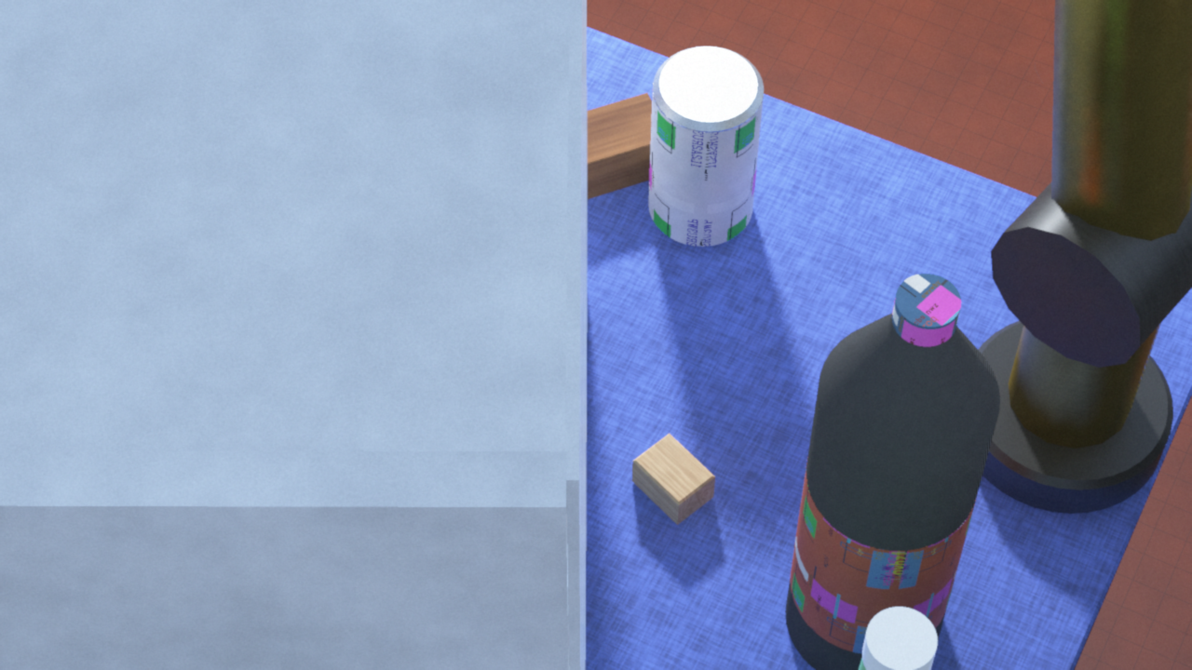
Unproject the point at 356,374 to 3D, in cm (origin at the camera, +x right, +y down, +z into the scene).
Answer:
(-6.8, 1.1, 66.5)

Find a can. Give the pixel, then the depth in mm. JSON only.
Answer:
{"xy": [704, 145], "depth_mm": 1392}

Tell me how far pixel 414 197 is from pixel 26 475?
0.460ft

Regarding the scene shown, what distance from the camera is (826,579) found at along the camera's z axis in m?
1.232

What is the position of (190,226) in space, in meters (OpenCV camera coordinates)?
(-0.119, -0.032, 0.694)

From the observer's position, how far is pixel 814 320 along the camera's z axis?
144.9 cm

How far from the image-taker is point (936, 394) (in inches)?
43.27

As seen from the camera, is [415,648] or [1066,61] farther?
[1066,61]

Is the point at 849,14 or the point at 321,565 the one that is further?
the point at 849,14

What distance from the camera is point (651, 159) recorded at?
144.6 cm

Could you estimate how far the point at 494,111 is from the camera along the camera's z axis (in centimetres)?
71.9

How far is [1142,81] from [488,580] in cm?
56.2

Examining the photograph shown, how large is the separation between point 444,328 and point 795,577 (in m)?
0.637

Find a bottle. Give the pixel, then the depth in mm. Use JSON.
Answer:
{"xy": [889, 474], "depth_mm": 1123}

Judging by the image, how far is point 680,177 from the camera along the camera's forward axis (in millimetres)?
1423

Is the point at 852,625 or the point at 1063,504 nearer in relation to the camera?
the point at 852,625

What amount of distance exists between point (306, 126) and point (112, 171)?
0.196ft

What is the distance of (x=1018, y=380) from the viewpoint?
53.10 inches

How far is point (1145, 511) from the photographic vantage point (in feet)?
6.989
